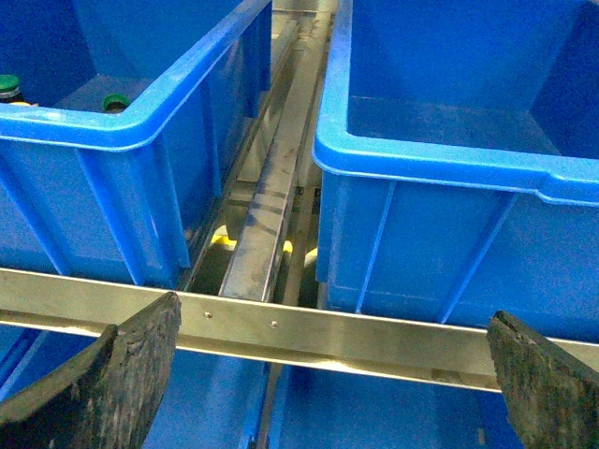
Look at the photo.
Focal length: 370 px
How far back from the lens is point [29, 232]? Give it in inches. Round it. 11 in
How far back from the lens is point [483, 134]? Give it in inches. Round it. 21 in
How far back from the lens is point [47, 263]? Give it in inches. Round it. 12 in
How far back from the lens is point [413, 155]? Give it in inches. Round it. 7 in
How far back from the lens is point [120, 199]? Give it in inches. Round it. 9 in
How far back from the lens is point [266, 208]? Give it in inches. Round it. 15 in
